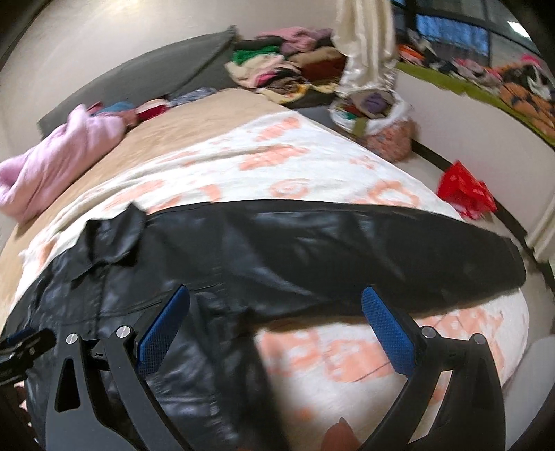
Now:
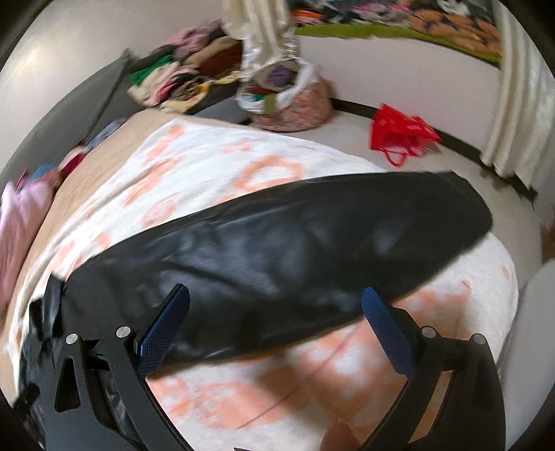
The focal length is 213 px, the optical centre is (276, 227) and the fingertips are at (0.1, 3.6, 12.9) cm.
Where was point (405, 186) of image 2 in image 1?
[483, 237]
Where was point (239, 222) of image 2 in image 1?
[386, 224]
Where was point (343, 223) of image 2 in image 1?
[448, 245]
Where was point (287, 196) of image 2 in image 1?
[419, 217]
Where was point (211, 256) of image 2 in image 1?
[361, 241]
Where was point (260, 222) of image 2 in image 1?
[401, 228]
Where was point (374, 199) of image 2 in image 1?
[466, 238]
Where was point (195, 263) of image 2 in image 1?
[347, 241]
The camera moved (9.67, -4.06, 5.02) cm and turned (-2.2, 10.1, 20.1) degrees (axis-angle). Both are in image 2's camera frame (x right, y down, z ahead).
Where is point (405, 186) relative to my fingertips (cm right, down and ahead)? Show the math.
Match in image 1: (483, 237)
Lens distortion: too large to triangulate
Depth by eye: about 15.8 cm
Right of the camera: about 11.2 cm
Down from the camera: about -3.5 cm
Offset = (right, down, depth) - fingertips = (11.2, -3.5, 15.8) - (0.1, 3.6, 12.9) = (11.1, -7.1, 2.9) cm
Is that point where the fingertips would close? no
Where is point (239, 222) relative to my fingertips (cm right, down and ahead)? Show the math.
Match in image 1: (386, 224)
Lens distortion: too large to triangulate
Depth by eye: about 16.5 cm
Right of the camera = (x - centre x) * depth / focal length = (239 - 276) * 16.5 / 213 = -2.9 cm
Down from the camera = (y - centre y) * depth / focal length = (222 - 227) * 16.5 / 213 = -0.4 cm
Offset = (right, down, depth) - fingertips = (-2.9, -0.4, 16.5) - (0.1, 3.6, 12.9) = (-3.0, -4.0, 3.6) cm
Is that point where the fingertips would close? no
